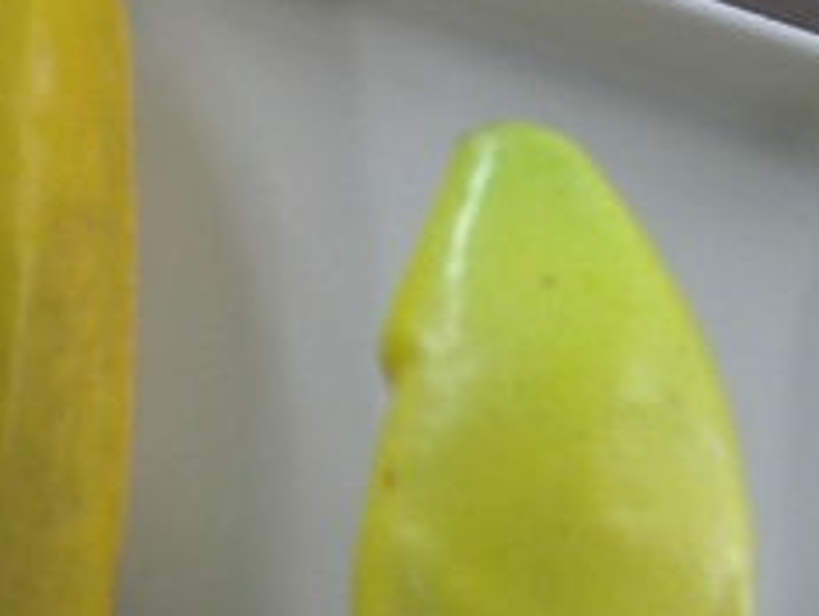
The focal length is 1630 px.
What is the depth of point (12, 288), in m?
0.16
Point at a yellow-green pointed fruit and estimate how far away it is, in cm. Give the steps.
Position in the image: (551, 575)
Edge pixels: (362, 540), (746, 525)
Size in the image = sqrt((746 - 362)^2 + (540 - 525)^2) = 384 px
Real size: about 3.1 cm
Distance = focal length * real size / size in the image = 1630 * 3.1 / 384 = 13.2 cm
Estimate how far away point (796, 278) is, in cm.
19.2
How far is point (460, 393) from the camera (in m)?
0.13
